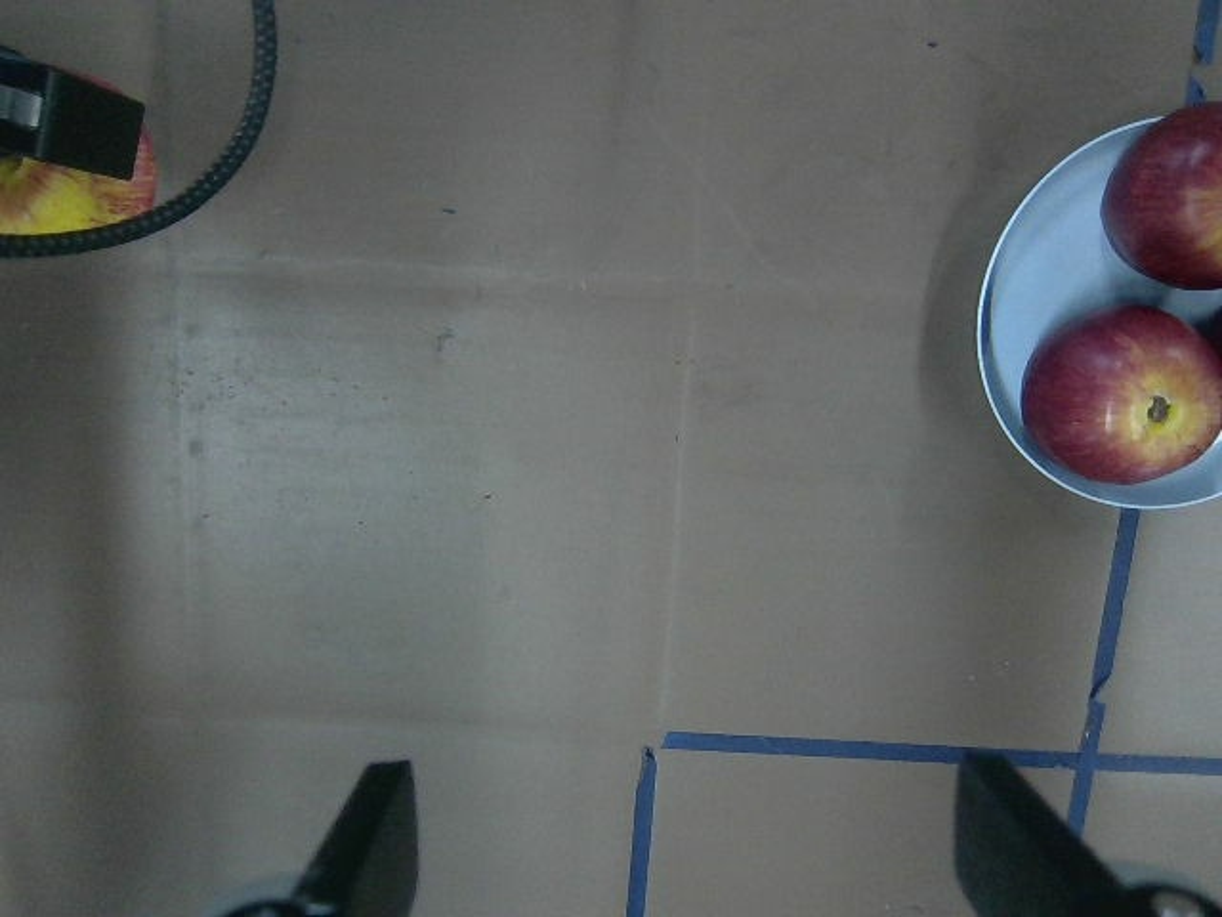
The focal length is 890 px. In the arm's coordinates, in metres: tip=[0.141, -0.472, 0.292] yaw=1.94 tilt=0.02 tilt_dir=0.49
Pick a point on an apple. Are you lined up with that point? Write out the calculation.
Apple: pixel (1121, 386)
Where the gripper would land: (642, 504)
Gap right in the picture ≈ 0.203 m
Gap up in the picture ≈ 0.058 m
Picture right, in the arm's axes = (cos(yaw), sin(yaw)) = (cos(1.94), sin(1.94)) = (-0.361, 0.933)
Picture up, in the arm's axes = (-sin(yaw), cos(yaw)) = (-0.933, -0.361)
Move = gap right × picture right + gap up × picture up = 0.203 × (-0.361, 0.933) + 0.058 × (-0.933, -0.361) = (-0.127, 0.168) m
Target = tip + move = (0.141, -0.472) + (-0.127, 0.168) = (0.014, -0.304) m
Distance to move = √((-0.127)² + 0.168²) = 0.211 m
Lined up (within 0.02 m)? 0.211 ≥ 0.02, so no
